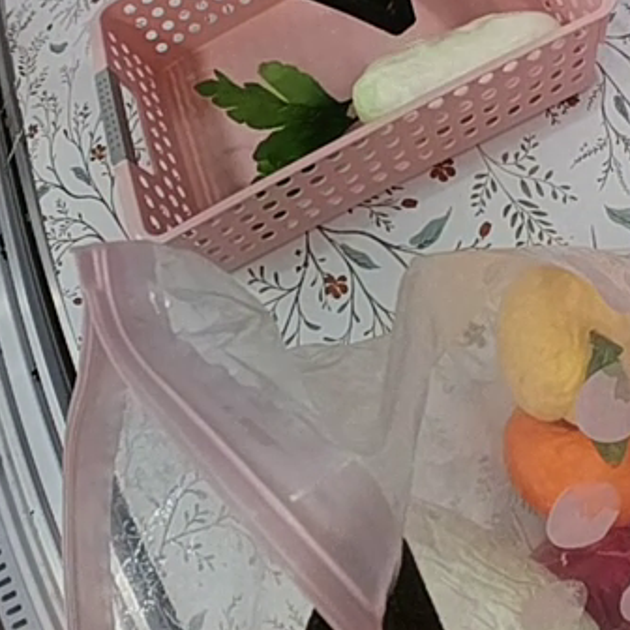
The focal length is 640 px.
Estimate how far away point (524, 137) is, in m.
0.38
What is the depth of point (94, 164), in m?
0.47
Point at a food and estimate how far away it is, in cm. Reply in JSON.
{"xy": [426, 66], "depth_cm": 34.9}
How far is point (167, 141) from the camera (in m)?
0.41
